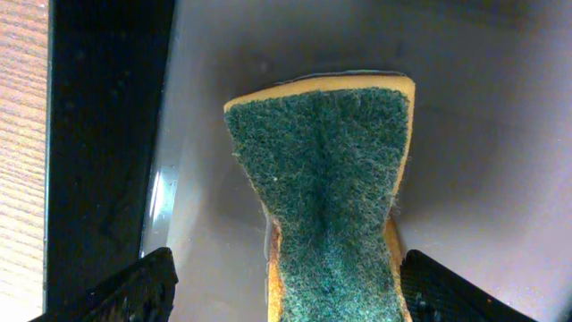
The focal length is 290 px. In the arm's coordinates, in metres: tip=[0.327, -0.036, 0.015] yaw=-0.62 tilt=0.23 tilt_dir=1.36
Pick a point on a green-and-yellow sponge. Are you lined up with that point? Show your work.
Green-and-yellow sponge: pixel (327, 187)
Where the gripper would land: (284, 264)
Error right in the image ≈ 0.012 m
Error up in the image ≈ 0.027 m
Image right, in the arm's axes = (cos(yaw), sin(yaw)) = (cos(-0.62), sin(-0.62)) = (0.814, -0.581)
Image up, in the arm's axes = (-sin(yaw), cos(yaw)) = (0.581, 0.814)
Move = error right × image right + error up × image up = 0.012 × (0.814, -0.581) + 0.027 × (0.581, 0.814) = (0.025, 0.015) m
Target = tip + move = (0.327, -0.036) + (0.025, 0.015) = (0.352, -0.021) m
Distance to move = √(0.025² + 0.015²) = 0.029 m
Lined up (within 0.02 m)? 0.029 ≥ 0.02, so no
